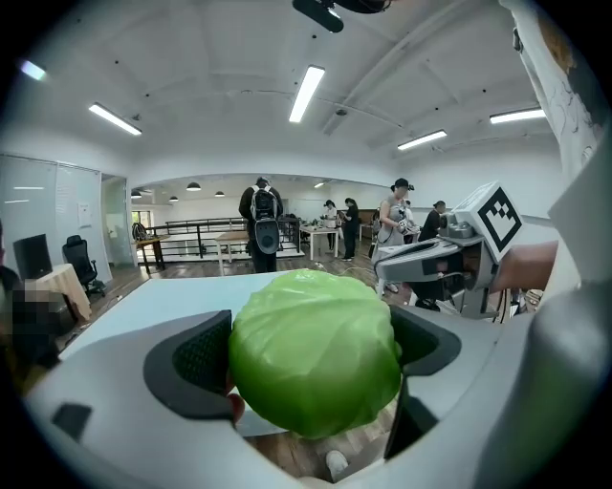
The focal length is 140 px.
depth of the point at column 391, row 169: 389.8 cm.
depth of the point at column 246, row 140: 259.9 cm.
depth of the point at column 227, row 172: 269.0 cm.
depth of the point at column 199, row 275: 222.4 cm.
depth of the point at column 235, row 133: 245.6 cm.
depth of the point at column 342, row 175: 350.4 cm.
